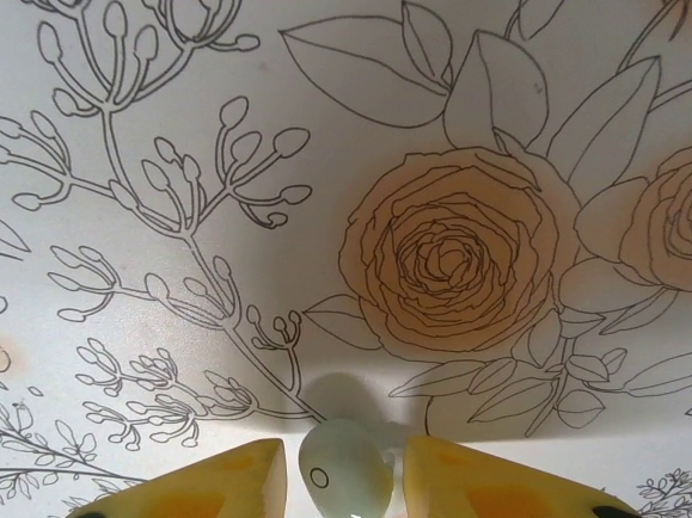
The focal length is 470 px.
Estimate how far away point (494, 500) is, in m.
0.071
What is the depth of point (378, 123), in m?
0.072
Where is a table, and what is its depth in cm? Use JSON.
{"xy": [133, 92], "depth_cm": 7.2}
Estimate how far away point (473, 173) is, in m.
0.074
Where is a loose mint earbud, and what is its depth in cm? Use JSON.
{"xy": [344, 478], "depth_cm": 9.1}
